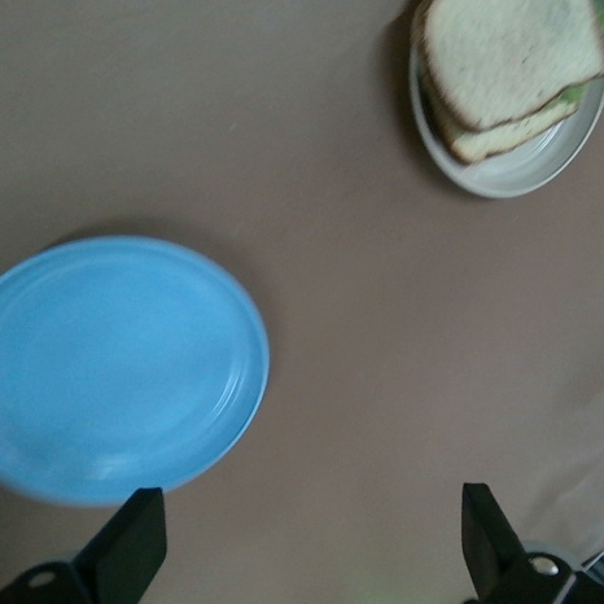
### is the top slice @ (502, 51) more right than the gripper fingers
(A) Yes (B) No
A

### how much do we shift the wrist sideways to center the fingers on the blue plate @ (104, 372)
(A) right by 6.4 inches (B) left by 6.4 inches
B

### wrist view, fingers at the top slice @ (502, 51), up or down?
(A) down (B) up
B

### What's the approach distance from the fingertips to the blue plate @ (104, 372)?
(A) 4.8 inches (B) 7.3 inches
B

